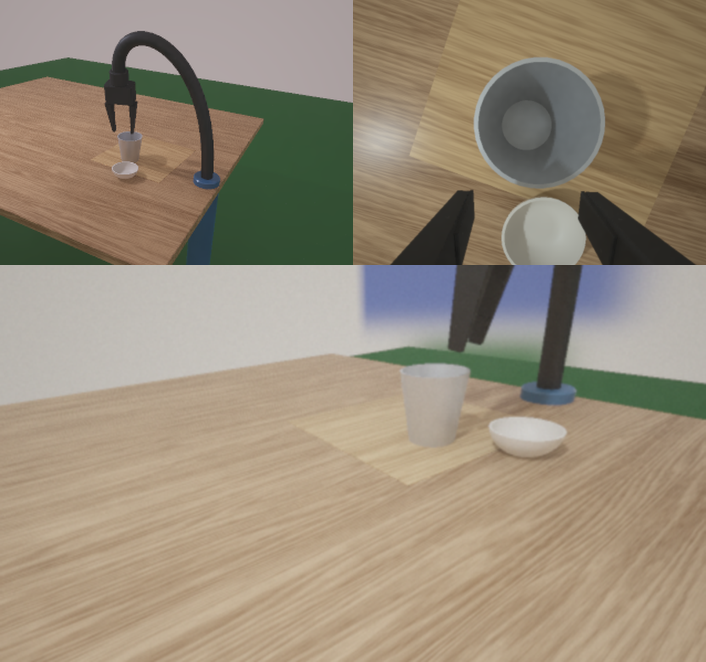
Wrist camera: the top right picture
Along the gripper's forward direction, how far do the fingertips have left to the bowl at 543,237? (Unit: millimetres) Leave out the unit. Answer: 106
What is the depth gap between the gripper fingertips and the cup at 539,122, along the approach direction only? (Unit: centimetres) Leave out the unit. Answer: 13.1
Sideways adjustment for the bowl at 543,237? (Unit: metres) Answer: right: 0.033
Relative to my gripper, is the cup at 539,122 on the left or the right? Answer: right
